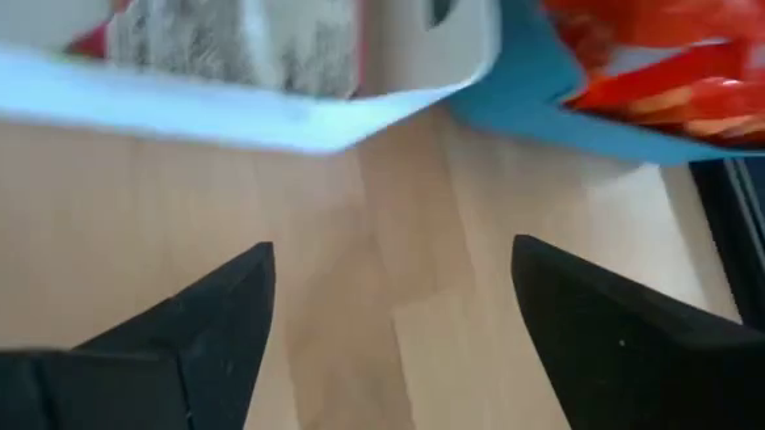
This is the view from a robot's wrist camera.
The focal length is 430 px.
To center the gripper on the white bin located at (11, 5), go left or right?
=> left
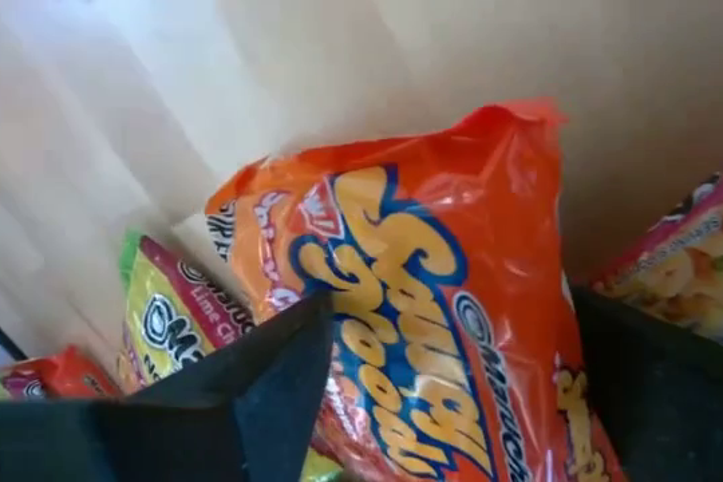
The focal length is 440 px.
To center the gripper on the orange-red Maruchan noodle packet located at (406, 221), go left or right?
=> left
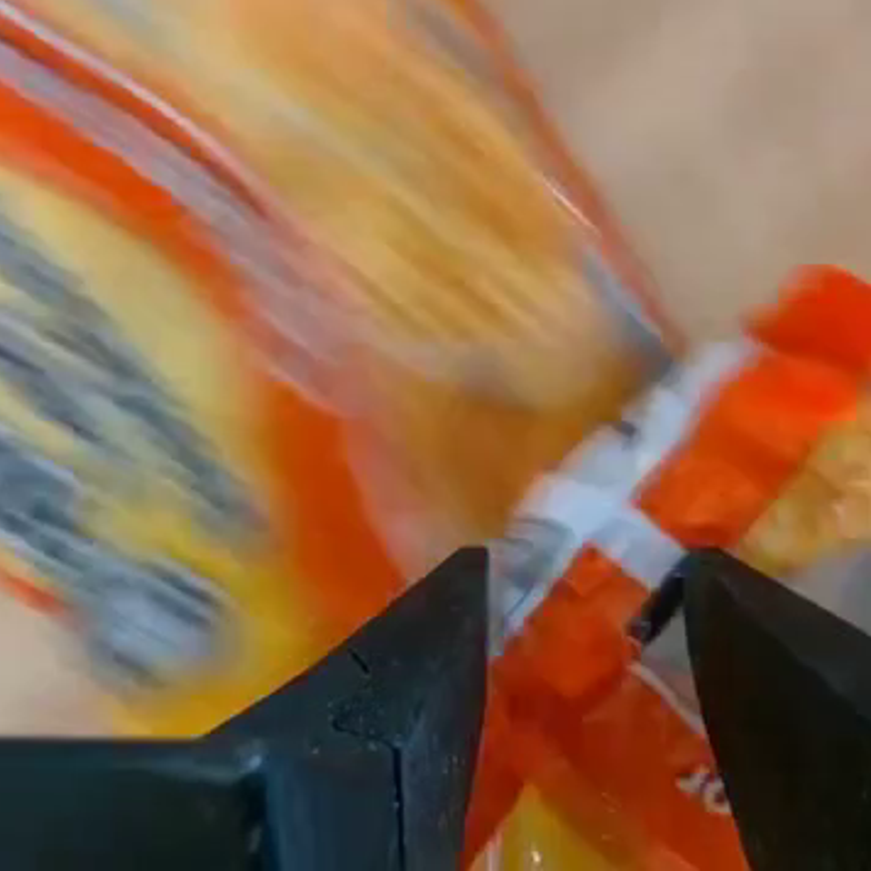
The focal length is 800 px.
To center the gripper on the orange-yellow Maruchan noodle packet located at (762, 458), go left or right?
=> right
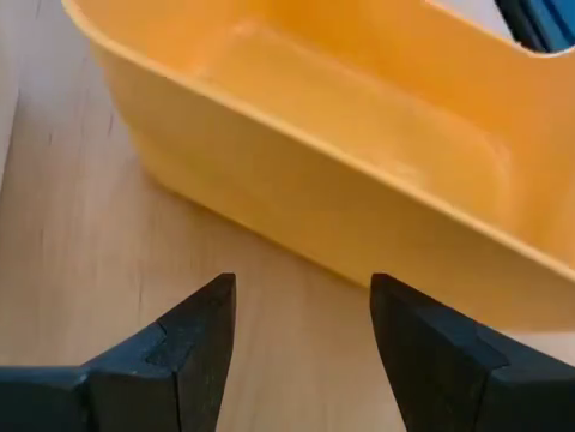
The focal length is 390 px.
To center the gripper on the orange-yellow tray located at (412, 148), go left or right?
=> right
